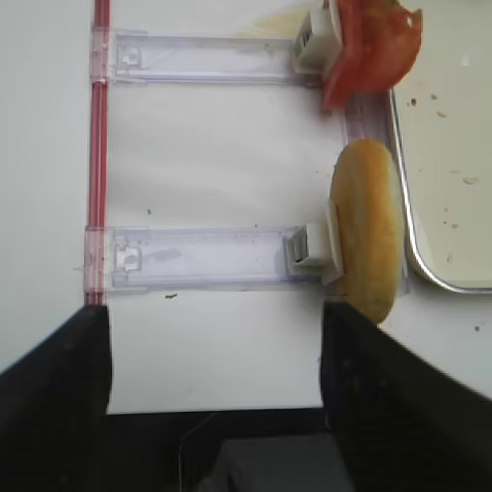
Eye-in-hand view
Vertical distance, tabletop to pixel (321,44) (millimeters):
35
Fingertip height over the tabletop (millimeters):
175
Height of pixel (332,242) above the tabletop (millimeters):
52
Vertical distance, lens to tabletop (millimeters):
299
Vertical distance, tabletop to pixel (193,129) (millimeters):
0
